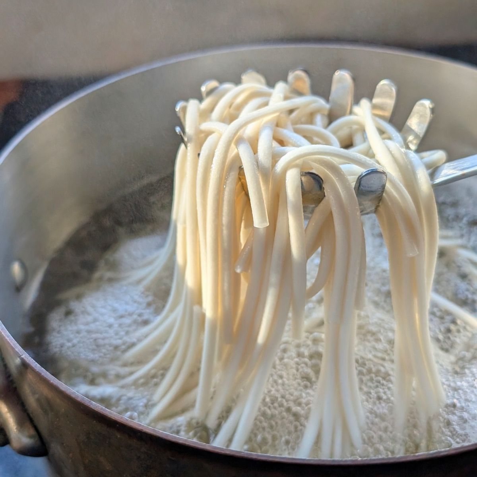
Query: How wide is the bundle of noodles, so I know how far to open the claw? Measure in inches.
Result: 4.9 inches
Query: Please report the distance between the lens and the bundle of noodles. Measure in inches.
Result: 12.8 inches
